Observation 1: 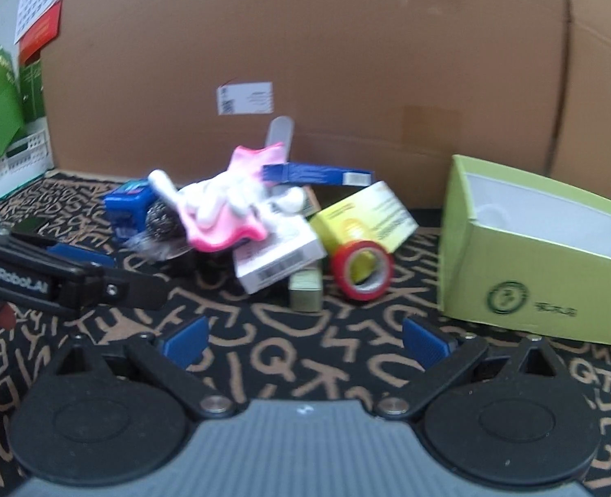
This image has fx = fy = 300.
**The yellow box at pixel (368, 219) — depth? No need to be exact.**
0.28 m.

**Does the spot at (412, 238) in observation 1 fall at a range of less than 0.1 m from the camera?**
No.

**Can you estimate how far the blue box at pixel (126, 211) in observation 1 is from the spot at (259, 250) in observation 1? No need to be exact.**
0.15 m.

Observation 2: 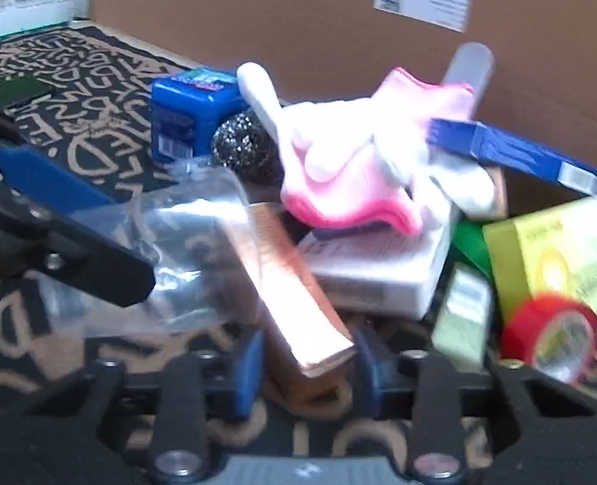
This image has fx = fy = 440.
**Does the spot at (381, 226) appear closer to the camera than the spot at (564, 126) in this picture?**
Yes.

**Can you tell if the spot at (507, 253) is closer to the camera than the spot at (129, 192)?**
Yes.

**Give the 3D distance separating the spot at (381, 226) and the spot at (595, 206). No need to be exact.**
0.16 m.

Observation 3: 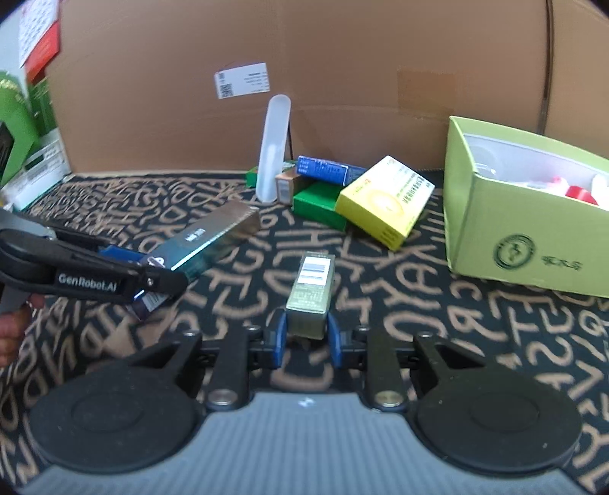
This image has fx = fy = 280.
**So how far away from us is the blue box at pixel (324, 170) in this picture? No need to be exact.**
0.26 m.

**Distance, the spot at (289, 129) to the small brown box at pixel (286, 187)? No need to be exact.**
0.07 m.

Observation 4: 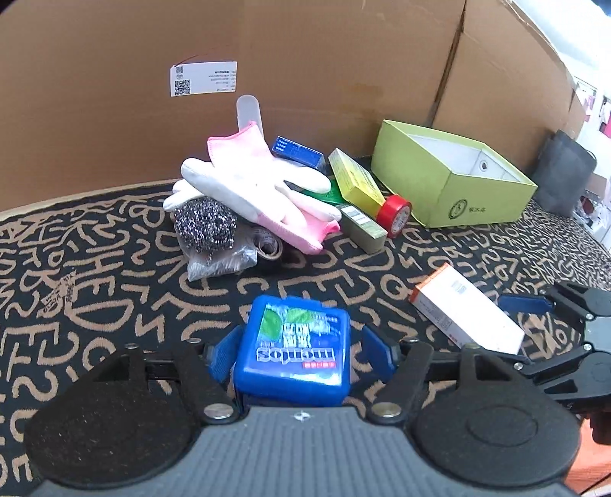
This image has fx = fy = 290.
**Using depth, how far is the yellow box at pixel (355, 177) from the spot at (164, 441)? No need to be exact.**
0.31 m.

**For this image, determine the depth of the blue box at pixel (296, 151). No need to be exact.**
0.28 m.

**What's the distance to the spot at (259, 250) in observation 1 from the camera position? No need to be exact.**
0.23 m.

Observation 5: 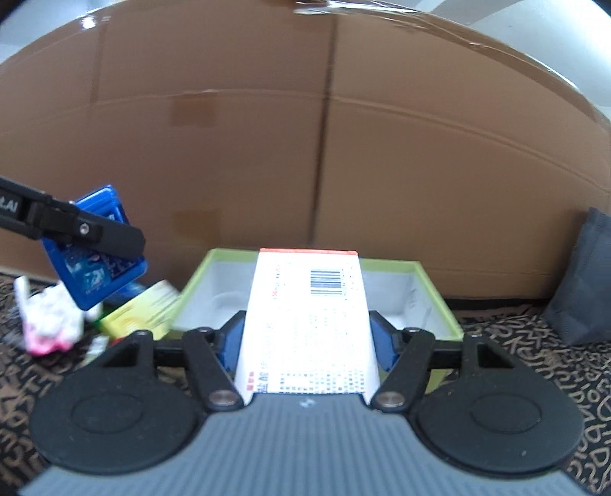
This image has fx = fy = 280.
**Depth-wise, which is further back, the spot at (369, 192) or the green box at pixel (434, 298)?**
The spot at (369, 192).

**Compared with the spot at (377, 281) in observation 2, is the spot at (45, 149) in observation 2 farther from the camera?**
Yes.

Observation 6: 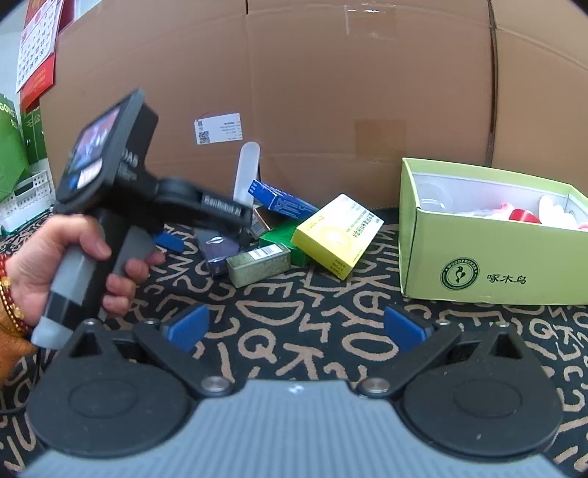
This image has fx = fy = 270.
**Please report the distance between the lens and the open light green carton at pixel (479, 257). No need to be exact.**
0.17 m.

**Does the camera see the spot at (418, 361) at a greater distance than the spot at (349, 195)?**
No.

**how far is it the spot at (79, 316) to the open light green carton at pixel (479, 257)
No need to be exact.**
0.27 m.

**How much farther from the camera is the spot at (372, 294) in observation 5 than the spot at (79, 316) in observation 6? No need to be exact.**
0.29 m.

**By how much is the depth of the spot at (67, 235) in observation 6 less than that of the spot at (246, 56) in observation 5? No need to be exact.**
0.18 m.

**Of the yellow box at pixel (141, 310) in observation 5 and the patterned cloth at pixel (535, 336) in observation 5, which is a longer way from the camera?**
The patterned cloth.

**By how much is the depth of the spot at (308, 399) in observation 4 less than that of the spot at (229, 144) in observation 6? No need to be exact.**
0.25 m.

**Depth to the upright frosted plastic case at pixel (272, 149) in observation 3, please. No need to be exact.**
0.29 m.

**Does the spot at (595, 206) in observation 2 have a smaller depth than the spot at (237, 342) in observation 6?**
No.

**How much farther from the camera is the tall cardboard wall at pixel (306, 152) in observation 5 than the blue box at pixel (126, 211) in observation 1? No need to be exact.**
0.11 m.

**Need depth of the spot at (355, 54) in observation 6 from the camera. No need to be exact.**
0.26 m.

